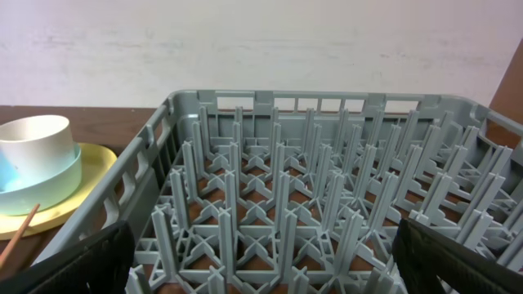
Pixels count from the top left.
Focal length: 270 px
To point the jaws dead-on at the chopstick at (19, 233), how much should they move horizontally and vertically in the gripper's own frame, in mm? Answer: Left by 240 mm, down by 118 mm.
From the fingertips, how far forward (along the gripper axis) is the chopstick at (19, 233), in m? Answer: ~0.128 m.
